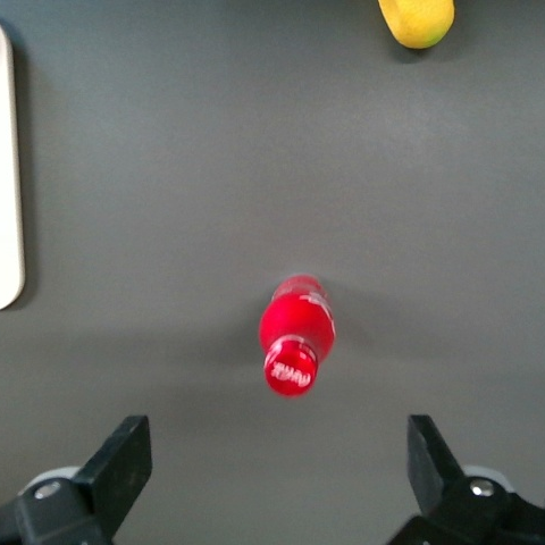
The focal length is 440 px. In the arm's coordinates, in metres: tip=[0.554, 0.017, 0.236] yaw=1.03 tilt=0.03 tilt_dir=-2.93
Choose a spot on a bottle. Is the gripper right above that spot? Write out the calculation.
Bottle: at (298, 334)
Spot straight below the gripper: (285, 368)
Offset right in the picture ≈ 0.005 m
Offset up in the picture ≈ 0.010 m
Picture right, in the arm's axes = (cos(yaw), sin(yaw)) = (cos(1.03), sin(1.03)) = (0.515, 0.857)
Picture up, in the arm's axes = (-sin(yaw), cos(yaw)) = (-0.857, 0.515)
Move = offset right * picture right + offset up * picture up = 0.005 * (0.515, 0.857) + 0.010 * (-0.857, 0.515) = (-0.006, 0.009) m
Target = tip + move = (0.554, 0.017) + (-0.006, 0.009) = (0.548, 0.026) m
Distance to move = sqrt((-0.006)^2 + 0.009^2) = 0.011 m
Lined up (within 0.02 m)? 0.011 < 0.02, so yes
